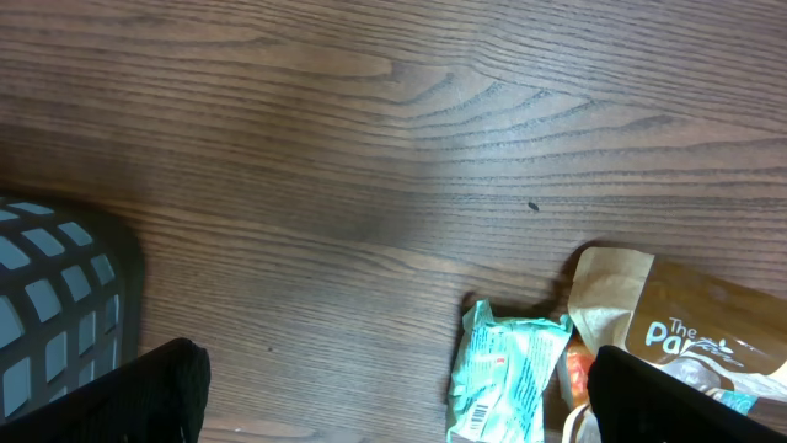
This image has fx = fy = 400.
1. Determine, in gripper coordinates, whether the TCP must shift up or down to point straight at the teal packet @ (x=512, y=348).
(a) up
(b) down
(b) down
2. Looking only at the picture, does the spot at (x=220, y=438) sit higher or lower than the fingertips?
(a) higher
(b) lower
(b) lower
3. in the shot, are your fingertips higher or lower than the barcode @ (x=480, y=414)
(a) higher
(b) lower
(a) higher
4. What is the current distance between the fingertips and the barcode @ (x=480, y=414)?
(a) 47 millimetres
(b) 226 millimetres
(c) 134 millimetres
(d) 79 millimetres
(b) 226 millimetres
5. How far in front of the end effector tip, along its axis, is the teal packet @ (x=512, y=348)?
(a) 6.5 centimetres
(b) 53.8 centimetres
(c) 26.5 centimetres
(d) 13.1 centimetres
(d) 13.1 centimetres
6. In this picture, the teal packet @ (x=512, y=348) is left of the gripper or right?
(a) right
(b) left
(a) right
